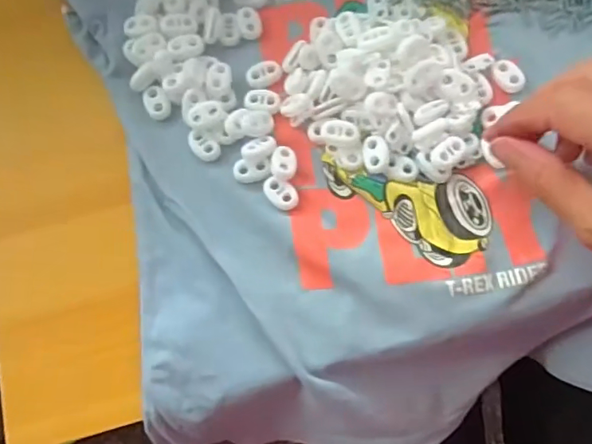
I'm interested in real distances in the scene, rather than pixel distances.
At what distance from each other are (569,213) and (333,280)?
0.122 metres

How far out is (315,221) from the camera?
0.295m

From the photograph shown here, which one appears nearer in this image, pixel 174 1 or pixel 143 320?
pixel 143 320

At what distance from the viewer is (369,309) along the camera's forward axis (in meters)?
0.279

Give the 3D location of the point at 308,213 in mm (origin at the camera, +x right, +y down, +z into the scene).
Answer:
(7, -5, 297)

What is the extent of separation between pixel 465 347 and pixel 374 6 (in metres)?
0.218

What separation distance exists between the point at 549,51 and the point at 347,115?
5.34 inches

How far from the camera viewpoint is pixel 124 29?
322mm

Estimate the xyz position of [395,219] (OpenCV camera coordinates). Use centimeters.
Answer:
(5.7, -0.1, 29.4)

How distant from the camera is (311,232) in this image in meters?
0.292

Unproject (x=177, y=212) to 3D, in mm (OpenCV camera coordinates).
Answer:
(-69, -6, 299)

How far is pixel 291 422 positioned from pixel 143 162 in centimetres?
17.5

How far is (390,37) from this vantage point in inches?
11.64

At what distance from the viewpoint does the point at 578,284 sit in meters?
0.282

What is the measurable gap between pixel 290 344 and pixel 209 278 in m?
0.058

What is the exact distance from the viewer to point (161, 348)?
0.278 m

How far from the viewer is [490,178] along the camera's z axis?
0.295 metres

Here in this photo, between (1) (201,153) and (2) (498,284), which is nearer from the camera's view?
(2) (498,284)

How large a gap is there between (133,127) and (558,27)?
0.898 ft

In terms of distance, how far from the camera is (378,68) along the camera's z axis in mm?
295

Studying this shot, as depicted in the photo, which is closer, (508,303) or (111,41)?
(508,303)
